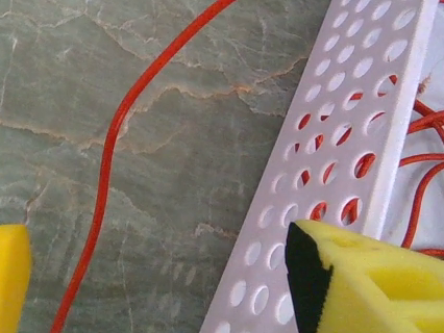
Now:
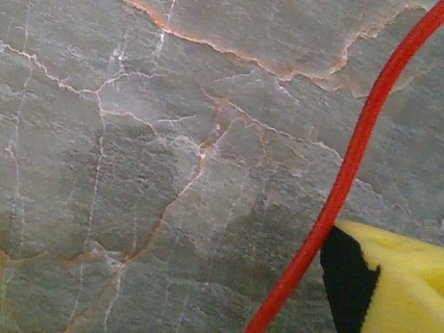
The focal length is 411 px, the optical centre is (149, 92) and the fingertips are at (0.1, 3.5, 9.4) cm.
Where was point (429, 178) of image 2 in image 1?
[186, 202]
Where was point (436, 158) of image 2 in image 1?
[189, 188]
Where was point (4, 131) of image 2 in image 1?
out of view
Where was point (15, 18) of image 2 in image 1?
out of view
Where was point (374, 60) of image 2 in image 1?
[146, 127]
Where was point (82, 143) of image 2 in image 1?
out of view
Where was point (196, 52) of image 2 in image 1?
[19, 135]
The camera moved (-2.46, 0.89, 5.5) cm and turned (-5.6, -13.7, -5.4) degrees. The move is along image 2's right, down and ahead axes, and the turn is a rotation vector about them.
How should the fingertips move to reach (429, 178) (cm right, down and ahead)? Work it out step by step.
In image 1: (186, 202)
Lens distortion: small
Corrected for the turn = (186, 202) rotated by (5.6, 13.7, 5.4) degrees = (278, 172)
Shift in x = 278 - 429 = -151 px
Pixels from centre = 278 - 149 = 129 px
Depth = (focal length × move right - pixels from centre × move ahead) / shift = (411 × (-2.46) - 129 × 5.5) / (-151) = (-1011.06 - 709.5) / (-151) = -1720.56 / (-151) = 11.4 cm
Right of the camera = (x - centre x) × depth / focal length = (429 - 149) × 11.4 / 411 = 7.8 cm
Down from the camera = (y - centre y) × depth / focal length = (178 - 92) × 11.4 / 411 = 2.4 cm
Offset = (right, down, depth) - fingertips = (7.8, 2.4, 11.4) - (0.1, 3.5, 9.4) = (7.7, -1.1, 2.0) cm
Would closing now pinch that exact spot? no
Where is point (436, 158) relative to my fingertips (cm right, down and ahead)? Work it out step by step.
In image 1: (189, 188)
Lens distortion: small
Corrected for the turn = (189, 188) rotated by (5.6, 13.7, 5.4) degrees = (283, 158)
Shift in x = 283 - 436 = -153 px
Pixels from centre = 283 - 149 = 134 px
Depth = (focal length × move right - pixels from centre × move ahead) / shift = (411 × (-2.46) - 134 × 5.5) / (-153) = (-1011.06 - 737) / (-153) = -1748.06 / (-153) = 11.4 cm
Right of the camera ≈ 8.1 cm
Down from the camera ≈ 1.9 cm
Offset = (right, down, depth) - fingertips = (8.1, 1.9, 11.4) - (0.1, 3.5, 9.4) = (8.0, -1.6, 2.0) cm
Would closing now pinch that exact spot? no
